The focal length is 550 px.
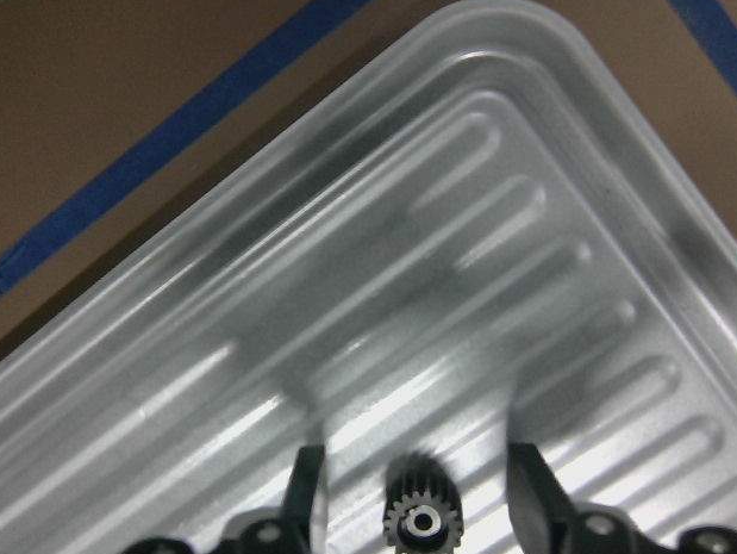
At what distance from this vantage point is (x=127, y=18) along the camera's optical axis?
0.155 meters

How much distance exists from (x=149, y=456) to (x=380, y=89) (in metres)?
0.123

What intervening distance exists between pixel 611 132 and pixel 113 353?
0.489ft

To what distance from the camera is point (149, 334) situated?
0.160 meters

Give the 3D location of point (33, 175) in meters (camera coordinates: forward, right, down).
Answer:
(0.162, -0.097, -0.029)

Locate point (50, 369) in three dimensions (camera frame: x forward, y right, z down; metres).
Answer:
(0.162, -0.092, 0.027)

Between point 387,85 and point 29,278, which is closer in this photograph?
point 387,85

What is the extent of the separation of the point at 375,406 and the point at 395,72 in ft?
0.295

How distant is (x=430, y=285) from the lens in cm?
15.1

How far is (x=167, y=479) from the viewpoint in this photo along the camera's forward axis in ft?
0.534

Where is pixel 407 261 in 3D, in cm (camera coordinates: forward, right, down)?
(15.1, 1.1, -0.4)

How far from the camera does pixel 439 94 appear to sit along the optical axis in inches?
5.74

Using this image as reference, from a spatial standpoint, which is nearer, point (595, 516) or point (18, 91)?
point (595, 516)

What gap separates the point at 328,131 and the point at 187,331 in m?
0.069

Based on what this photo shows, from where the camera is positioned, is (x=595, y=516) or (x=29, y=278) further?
(x=29, y=278)

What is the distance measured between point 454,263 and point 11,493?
5.88 inches

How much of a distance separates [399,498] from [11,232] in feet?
0.445

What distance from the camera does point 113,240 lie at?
16.1 cm

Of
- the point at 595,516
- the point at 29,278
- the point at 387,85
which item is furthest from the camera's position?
the point at 29,278

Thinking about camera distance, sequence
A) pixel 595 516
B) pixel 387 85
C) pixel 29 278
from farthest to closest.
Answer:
pixel 29 278 > pixel 387 85 > pixel 595 516

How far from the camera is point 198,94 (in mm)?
155

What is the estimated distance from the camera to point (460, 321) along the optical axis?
0.151 m

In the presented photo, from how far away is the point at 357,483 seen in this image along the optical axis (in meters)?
0.157
